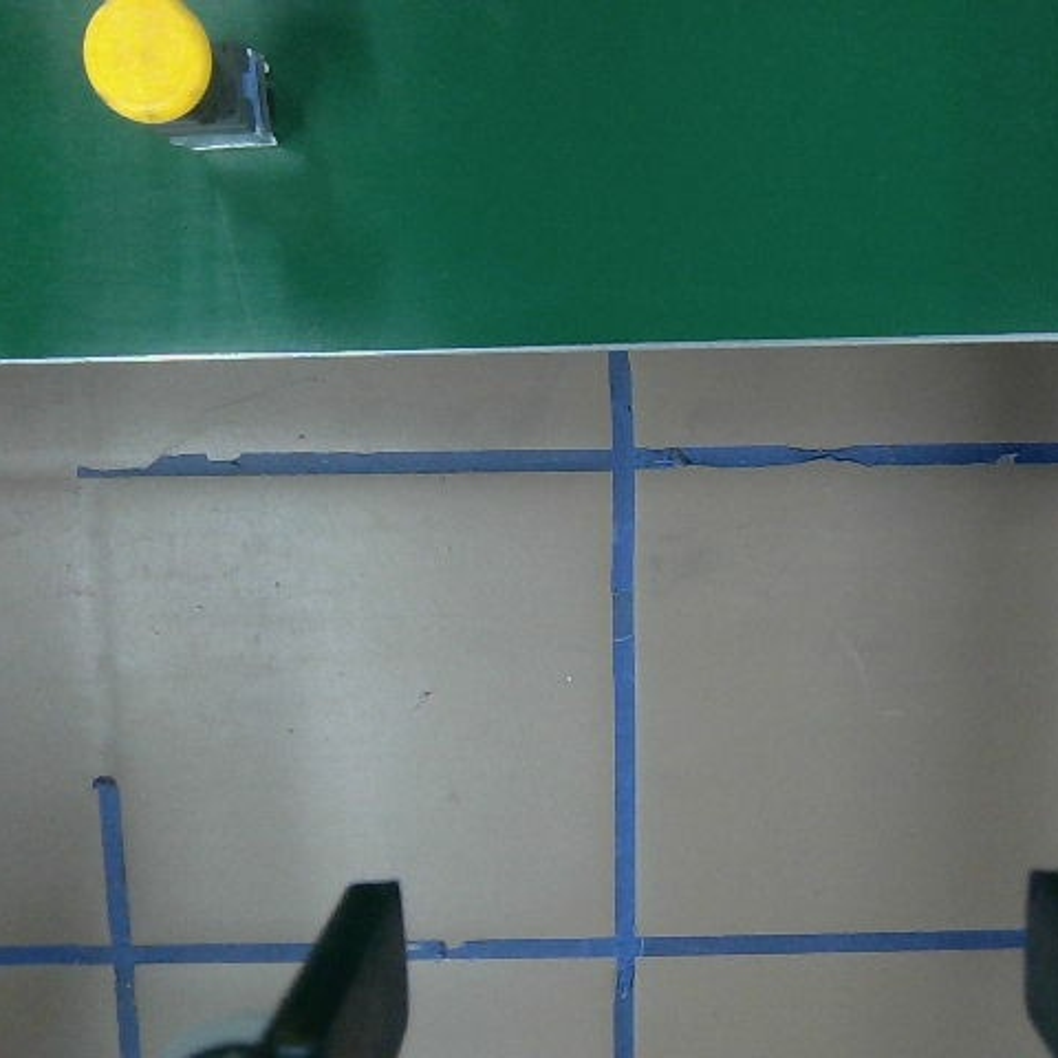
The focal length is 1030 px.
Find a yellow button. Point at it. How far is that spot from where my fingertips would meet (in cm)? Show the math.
Where the fingertips would meet: pixel (708, 898), depth: about 16.0 cm
Yellow button: pixel (146, 45), depth: about 33.0 cm
Forward = object depth - fingertip depth = 33.0 - 16.0 = 17.0 cm
Right of the fingertips: about -16.9 cm
Down from the fingertips: about -21.4 cm
Distance = sqrt(forward^2 + right^2 + down^2) = sqrt(17.0^2 + (-16.9)^2 + (-21.4)^2) = 32.1 cm
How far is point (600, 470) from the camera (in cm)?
47.6
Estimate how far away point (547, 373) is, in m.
0.469
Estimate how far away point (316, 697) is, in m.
0.490
